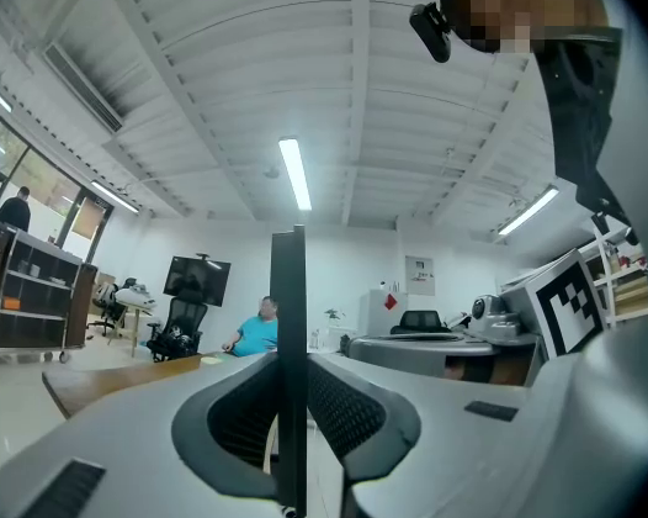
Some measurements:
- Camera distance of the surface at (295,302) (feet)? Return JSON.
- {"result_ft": 0.3}
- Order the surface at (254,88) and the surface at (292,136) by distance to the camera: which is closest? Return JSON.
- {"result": "surface at (254,88)"}
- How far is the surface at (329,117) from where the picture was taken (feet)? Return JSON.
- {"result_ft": 5.1}
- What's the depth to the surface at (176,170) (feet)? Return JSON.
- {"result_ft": 6.7}
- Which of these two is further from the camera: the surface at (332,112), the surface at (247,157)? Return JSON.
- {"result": "surface at (247,157)"}
